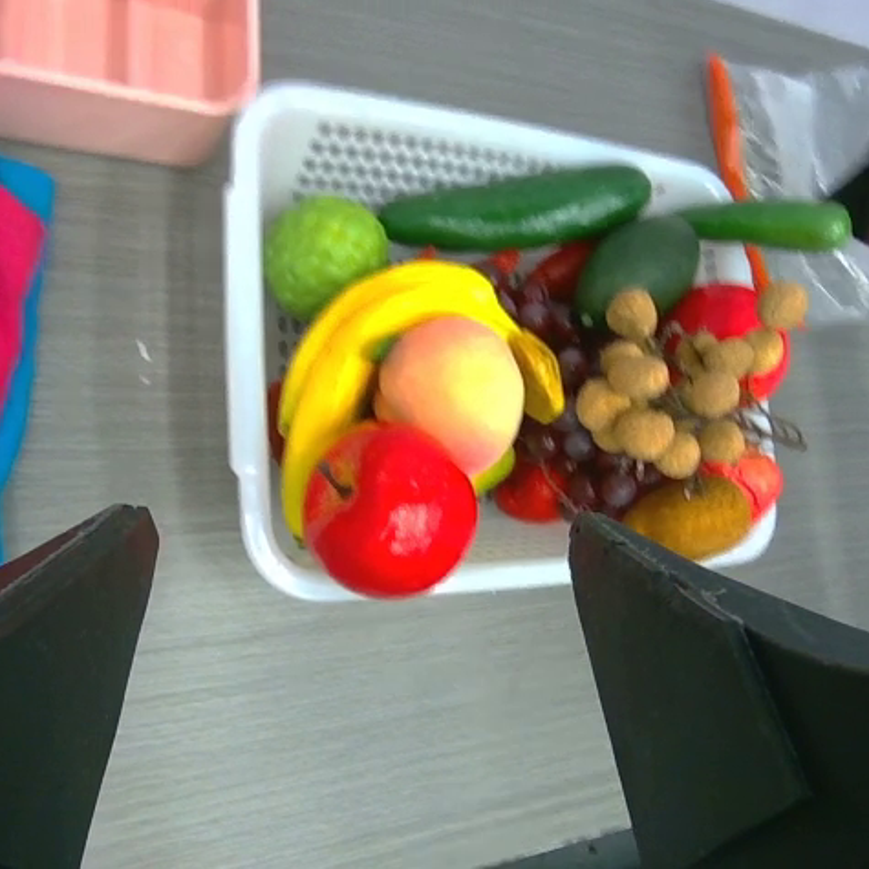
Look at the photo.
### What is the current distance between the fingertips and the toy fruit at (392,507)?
0.141 m.

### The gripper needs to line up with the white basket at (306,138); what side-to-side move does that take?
0.031 m to the left.

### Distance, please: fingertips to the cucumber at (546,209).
0.334 m.

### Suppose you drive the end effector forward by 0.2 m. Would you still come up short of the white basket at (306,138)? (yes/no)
Yes.

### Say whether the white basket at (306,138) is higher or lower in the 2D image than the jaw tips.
Higher.

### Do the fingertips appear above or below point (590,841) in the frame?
Above.

